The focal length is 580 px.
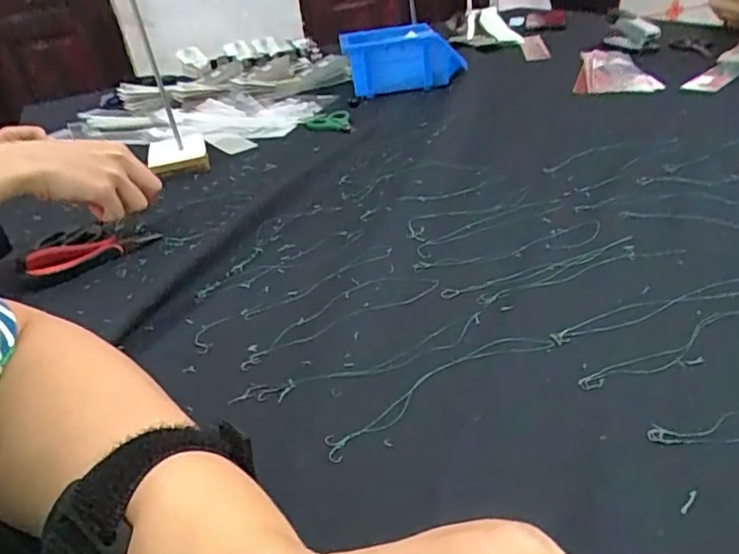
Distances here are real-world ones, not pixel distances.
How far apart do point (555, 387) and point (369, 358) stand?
10.9 centimetres

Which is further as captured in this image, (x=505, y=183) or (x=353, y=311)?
(x=505, y=183)

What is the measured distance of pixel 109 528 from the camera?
0.594 ft

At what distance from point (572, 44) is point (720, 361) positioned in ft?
2.708

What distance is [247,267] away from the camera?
470 mm

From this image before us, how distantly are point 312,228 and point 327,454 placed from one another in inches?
10.30

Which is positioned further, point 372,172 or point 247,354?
point 372,172

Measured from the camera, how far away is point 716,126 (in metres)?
0.617

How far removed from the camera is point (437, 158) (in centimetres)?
60.8

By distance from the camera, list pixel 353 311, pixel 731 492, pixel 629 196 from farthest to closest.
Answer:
pixel 629 196
pixel 353 311
pixel 731 492

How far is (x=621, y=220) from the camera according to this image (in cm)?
46.8

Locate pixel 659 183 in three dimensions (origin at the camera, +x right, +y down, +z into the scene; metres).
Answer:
(0.257, -0.082, 0.512)

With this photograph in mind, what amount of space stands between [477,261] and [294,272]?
14.3cm

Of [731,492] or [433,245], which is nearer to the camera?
[731,492]

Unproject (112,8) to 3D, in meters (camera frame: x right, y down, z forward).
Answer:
(-0.881, -0.921, 1.982)

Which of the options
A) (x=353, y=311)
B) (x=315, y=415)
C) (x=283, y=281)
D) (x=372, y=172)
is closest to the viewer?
(x=315, y=415)

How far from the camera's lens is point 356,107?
2.648 feet

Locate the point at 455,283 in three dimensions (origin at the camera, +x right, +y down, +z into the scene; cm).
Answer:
(6.2, 0.5, 41.5)

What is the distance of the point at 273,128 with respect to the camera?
0.793 meters

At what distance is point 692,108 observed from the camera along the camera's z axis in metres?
0.682

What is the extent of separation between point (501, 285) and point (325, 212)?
20.8 cm

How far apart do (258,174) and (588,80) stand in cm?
51.4

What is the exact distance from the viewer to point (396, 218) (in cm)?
50.5
